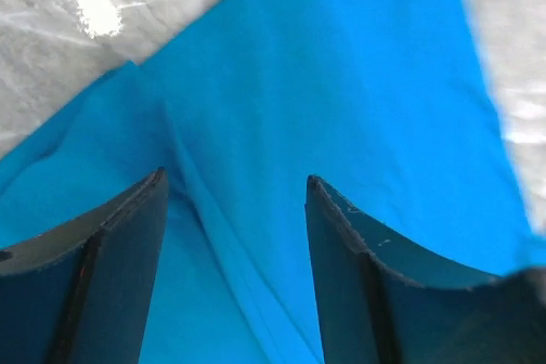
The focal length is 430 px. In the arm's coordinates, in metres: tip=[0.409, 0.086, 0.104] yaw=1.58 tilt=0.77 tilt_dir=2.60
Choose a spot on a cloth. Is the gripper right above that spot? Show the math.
Cloth: pixel (335, 69)
Where the gripper would land: (166, 127)
Error right in the picture ≈ 0.108 m
Error up in the picture ≈ 0.028 m
Picture right, in the arm's axes = (cos(yaw), sin(yaw)) = (cos(1.58), sin(1.58)) = (-0.009, 1.000)
Picture up, in the arm's axes = (-sin(yaw), cos(yaw)) = (-1.000, -0.009)
Move = error right × picture right + error up × picture up = 0.108 × (-0.009, 1.000) + 0.028 × (-1.000, -0.009) = (-0.029, 0.108) m
Target = tip + move = (0.409, 0.086) + (-0.029, 0.108) = (0.380, 0.194) m
Length of the move = √((-0.029)² + 0.108²) = 0.112 m
Lined up (within 0.02 m)? 0.112 ≥ 0.02, so no
